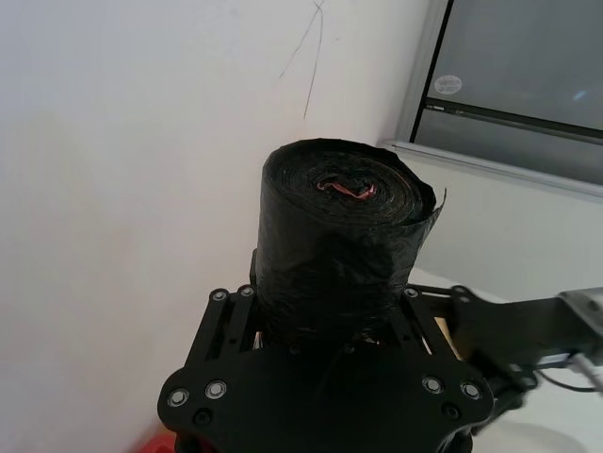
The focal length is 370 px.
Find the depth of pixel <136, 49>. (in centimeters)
The depth is 18 cm.
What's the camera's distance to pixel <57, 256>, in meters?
0.18 m, roughly.
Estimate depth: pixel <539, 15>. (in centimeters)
About 106 cm.
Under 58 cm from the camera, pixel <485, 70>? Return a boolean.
false
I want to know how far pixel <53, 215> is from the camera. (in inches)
7 in or so.
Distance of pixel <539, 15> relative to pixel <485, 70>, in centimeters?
About 19 cm.
